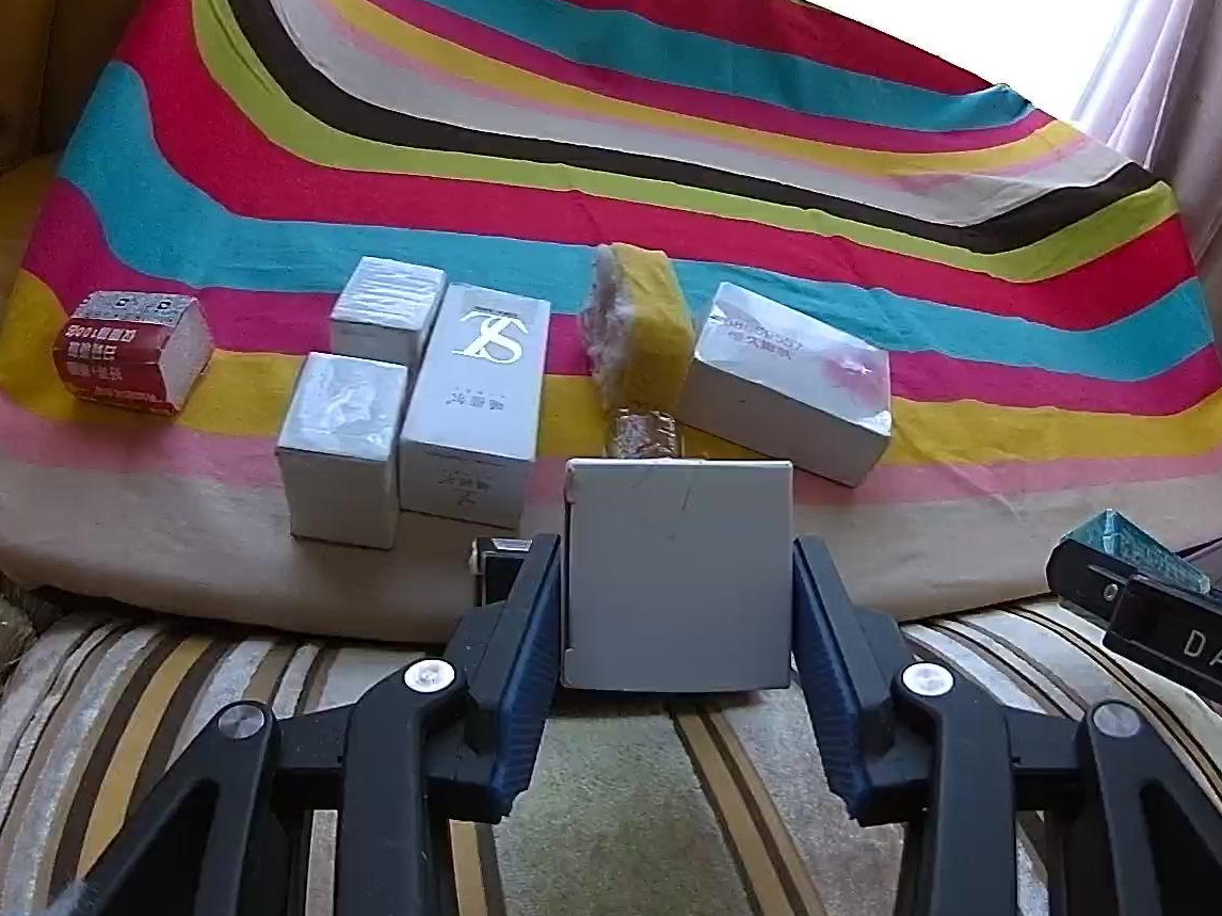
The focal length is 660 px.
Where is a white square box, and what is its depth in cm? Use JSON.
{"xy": [676, 574], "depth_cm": 10.7}
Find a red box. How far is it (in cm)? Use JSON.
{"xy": [131, 351], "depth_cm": 17.0}
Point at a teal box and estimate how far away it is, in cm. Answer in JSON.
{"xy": [1136, 548], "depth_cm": 16.9}
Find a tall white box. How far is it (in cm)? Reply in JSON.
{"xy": [475, 406], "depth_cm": 20.1}
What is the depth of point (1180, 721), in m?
0.17
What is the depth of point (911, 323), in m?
0.41
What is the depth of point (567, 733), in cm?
15.0
